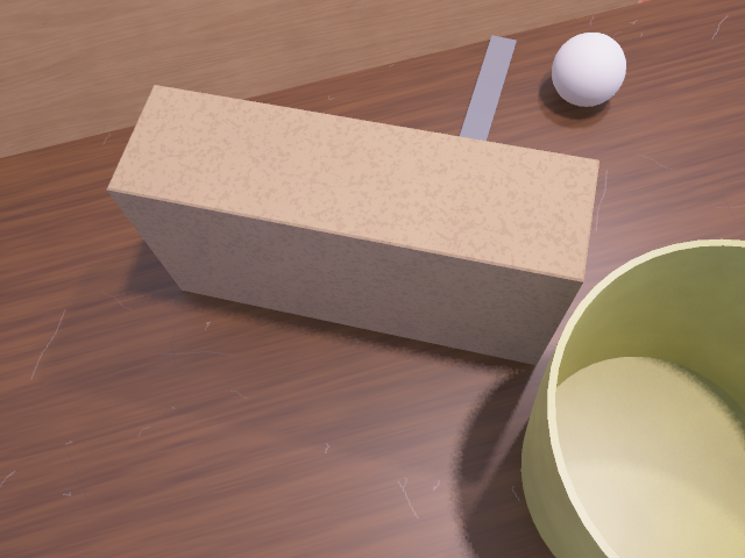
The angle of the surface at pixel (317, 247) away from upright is 0°.
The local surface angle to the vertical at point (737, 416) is 90°.
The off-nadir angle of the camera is 24°.
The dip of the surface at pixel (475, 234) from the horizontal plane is 0°.
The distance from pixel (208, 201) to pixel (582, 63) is 22.0cm.
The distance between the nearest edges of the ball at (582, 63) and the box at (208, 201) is 9.7cm.
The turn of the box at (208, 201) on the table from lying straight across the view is 14°.
